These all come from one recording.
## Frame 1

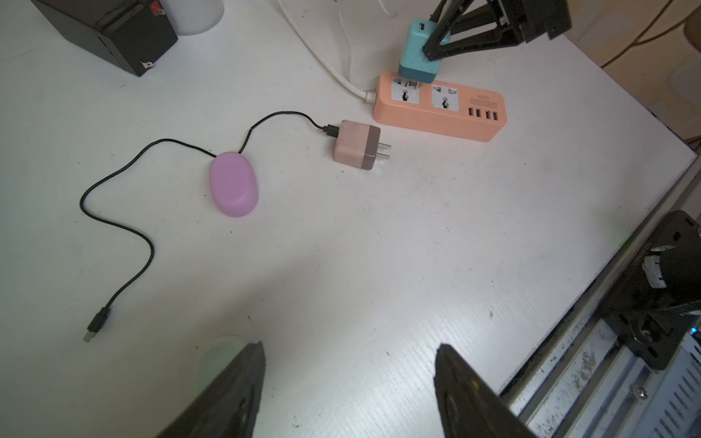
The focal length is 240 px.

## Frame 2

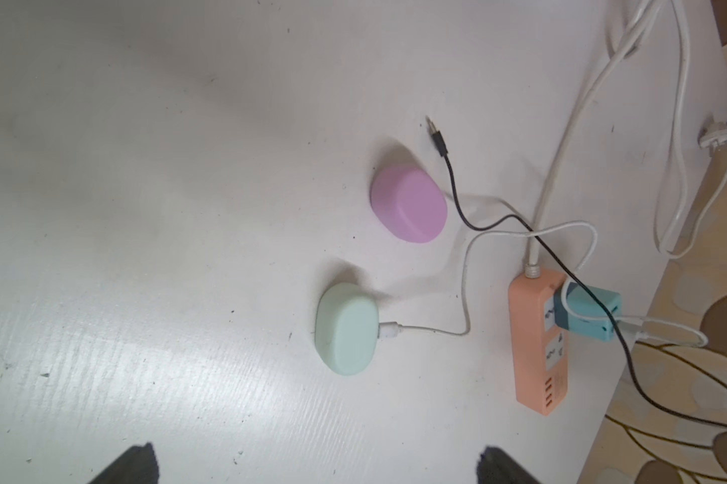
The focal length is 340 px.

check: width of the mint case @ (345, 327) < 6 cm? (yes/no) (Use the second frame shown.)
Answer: yes
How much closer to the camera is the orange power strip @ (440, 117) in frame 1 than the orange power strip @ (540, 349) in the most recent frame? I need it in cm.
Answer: 5.7 cm
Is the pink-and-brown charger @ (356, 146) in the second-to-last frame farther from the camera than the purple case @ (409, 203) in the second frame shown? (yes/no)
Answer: yes
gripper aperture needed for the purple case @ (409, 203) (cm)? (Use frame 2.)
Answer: 4.3 cm
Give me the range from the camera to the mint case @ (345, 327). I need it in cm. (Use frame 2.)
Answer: 22.9 cm
